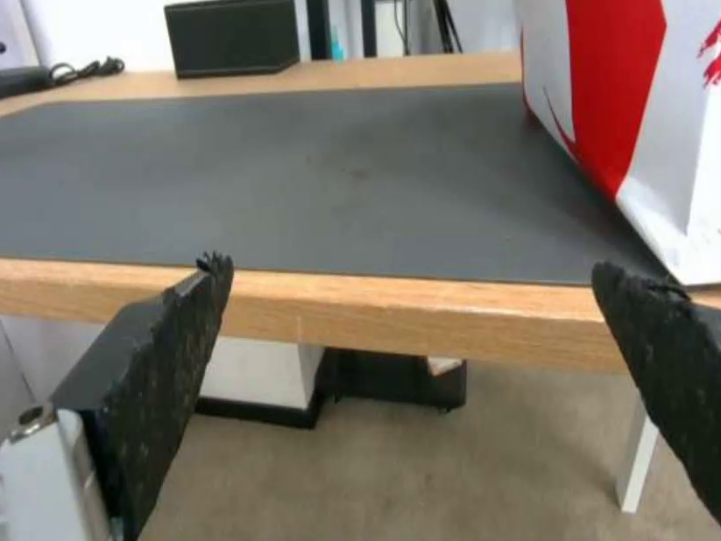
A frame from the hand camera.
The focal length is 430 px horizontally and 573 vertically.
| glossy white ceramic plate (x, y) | no glossy white ceramic plate visible |
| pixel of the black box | [231, 33] |
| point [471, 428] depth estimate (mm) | 1230 |
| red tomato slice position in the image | no red tomato slice in this image |
